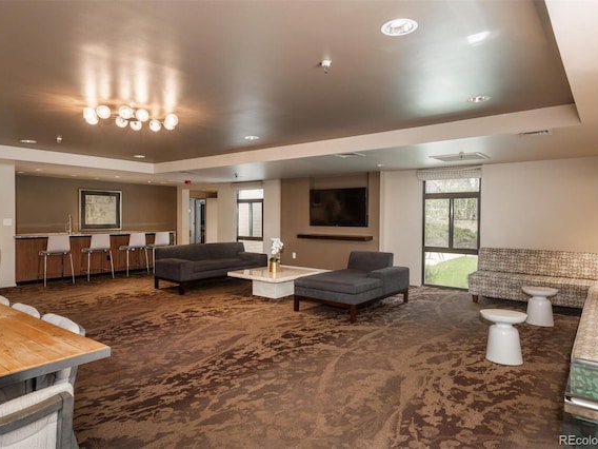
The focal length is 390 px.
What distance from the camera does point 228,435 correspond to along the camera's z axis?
7.71 ft

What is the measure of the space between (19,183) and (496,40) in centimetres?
987

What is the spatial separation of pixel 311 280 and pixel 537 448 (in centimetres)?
330

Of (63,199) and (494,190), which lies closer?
(494,190)

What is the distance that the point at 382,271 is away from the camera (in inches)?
223

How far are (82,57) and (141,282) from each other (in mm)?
5624

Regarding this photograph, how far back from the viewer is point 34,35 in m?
2.42

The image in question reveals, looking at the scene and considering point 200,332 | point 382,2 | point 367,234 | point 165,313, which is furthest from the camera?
point 367,234

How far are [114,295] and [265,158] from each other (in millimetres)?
3374

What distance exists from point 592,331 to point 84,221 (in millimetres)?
10293

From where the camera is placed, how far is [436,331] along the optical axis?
4.58 metres

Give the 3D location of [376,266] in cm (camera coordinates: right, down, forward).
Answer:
(122, 66, 620)

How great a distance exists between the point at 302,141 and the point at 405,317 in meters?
2.89

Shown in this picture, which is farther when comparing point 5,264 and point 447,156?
point 5,264

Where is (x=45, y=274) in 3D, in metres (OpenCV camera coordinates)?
(-4.76, 0.94, 7.22)

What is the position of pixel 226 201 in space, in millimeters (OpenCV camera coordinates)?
(-1988, -621, 10678)

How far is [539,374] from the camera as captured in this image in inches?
132

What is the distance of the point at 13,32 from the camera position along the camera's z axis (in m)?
2.38

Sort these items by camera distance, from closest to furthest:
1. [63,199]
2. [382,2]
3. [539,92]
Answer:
[382,2], [539,92], [63,199]

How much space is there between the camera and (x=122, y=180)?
990 centimetres

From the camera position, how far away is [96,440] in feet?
7.45

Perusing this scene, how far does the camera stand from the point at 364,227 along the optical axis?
803 cm

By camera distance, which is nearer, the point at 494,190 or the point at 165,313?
the point at 165,313
